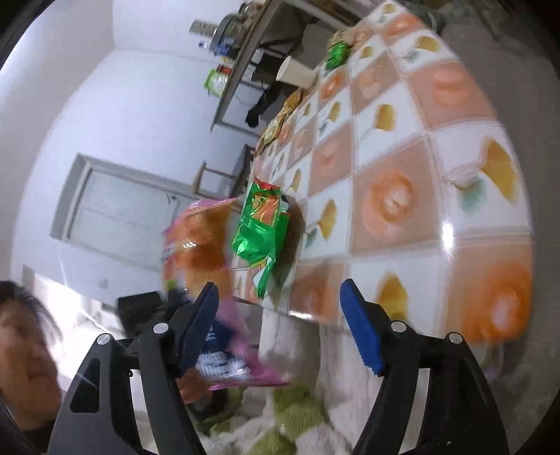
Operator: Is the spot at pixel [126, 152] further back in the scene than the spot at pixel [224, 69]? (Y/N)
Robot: Y
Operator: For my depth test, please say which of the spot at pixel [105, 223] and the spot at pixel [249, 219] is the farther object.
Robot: the spot at pixel [105, 223]
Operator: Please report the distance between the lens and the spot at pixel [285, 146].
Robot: 48.3 cm
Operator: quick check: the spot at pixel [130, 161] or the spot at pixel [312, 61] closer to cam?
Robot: the spot at pixel [312, 61]
